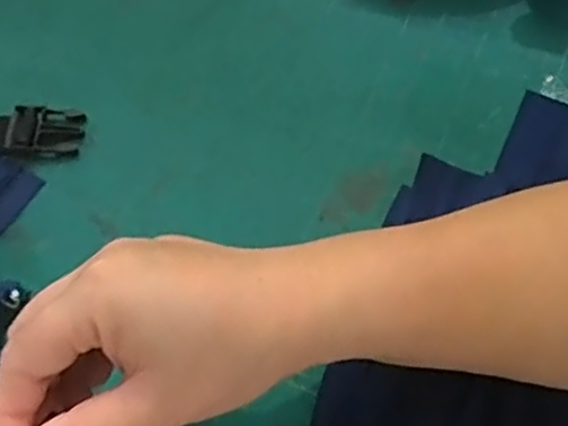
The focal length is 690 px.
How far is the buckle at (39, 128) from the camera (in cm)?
41.1
